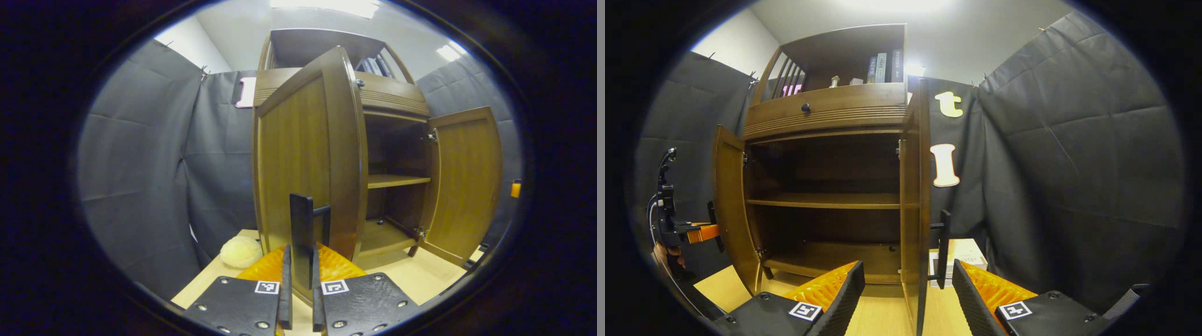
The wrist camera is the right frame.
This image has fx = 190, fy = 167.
Depth estimate for the spot at pixel (798,210), please. Give it in mm. A rough figure will do. Write numbers in words.
Eight hundred five millimetres
Is the spot at pixel (936,173) nearer the camera than the small white box at (965,253), or is it the reverse?
The small white box at (965,253)
Tell me the distance between the spot at pixel (1065,165) and the small white box at (965,253). Give it in mm. A rough figure will do. Write numbers in words.
Five hundred fifty-seven millimetres
